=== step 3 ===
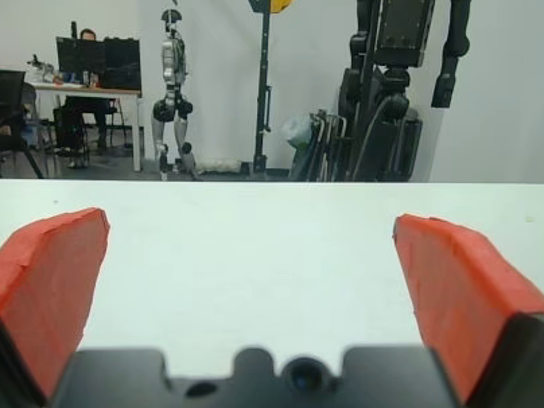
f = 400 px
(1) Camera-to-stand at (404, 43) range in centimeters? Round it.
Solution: Somewhere near 191cm.
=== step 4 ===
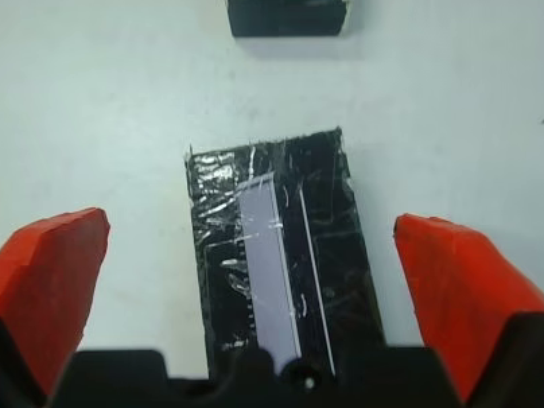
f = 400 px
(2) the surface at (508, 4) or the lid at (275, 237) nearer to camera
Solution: the lid at (275, 237)
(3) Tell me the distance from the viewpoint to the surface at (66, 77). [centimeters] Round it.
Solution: It's 19cm away.
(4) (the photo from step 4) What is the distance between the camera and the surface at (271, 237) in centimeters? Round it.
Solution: Estimated at 14cm.
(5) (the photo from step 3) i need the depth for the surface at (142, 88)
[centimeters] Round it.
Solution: Roughly 365cm.
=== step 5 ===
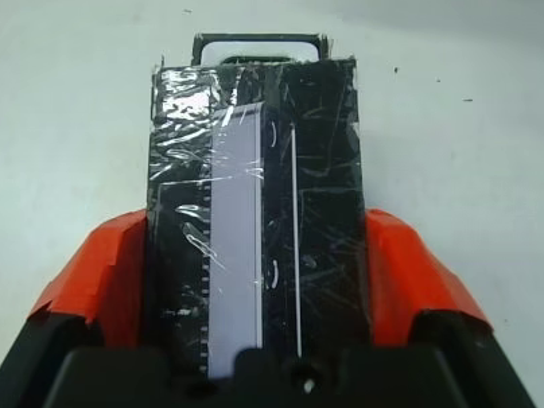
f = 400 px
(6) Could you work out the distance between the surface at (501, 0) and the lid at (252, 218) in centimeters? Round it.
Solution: Roughly 19cm.
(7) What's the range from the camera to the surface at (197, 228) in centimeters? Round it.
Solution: 11cm from the camera.
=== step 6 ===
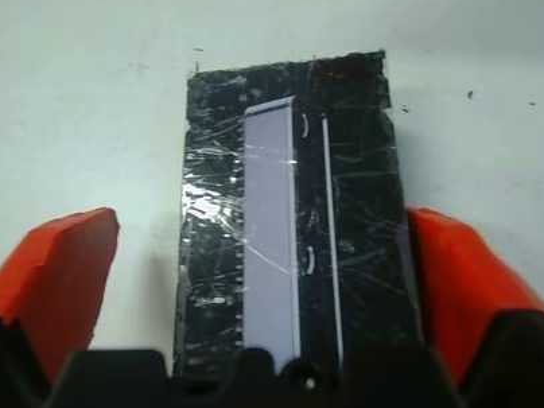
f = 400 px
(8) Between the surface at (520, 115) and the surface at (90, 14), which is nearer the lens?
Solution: That's the surface at (520, 115).
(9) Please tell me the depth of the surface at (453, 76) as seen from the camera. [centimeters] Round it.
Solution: I'd estimate 13cm.
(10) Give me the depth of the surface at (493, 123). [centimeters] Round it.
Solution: Somewhere near 13cm.
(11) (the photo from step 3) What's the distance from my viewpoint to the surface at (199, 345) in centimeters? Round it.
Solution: Roughly 24cm from the viewpoint.
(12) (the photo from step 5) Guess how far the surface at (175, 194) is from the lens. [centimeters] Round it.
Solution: The depth is 11cm.
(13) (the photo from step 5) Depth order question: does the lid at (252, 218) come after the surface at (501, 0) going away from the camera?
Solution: no
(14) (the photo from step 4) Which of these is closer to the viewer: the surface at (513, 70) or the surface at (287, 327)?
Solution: The surface at (287, 327) is nearer.
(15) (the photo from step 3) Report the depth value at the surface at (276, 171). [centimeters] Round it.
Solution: The camera is 361cm from the surface at (276, 171).
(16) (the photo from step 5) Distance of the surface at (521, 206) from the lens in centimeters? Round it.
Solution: The camera is 16cm from the surface at (521, 206).
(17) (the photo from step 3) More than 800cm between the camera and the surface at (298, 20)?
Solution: no
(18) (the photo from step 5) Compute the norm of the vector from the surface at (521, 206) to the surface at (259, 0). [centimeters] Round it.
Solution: My estimate is 15cm.
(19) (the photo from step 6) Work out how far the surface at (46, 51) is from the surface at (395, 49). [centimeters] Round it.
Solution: Around 13cm.
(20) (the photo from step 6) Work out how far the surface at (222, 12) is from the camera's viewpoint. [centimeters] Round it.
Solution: That's 16cm.
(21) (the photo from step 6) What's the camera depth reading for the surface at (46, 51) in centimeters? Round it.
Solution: The camera is 16cm from the surface at (46, 51).
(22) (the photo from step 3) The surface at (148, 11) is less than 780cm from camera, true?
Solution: yes
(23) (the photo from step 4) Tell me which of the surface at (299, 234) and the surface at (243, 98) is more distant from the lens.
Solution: The surface at (243, 98), it's more distant.
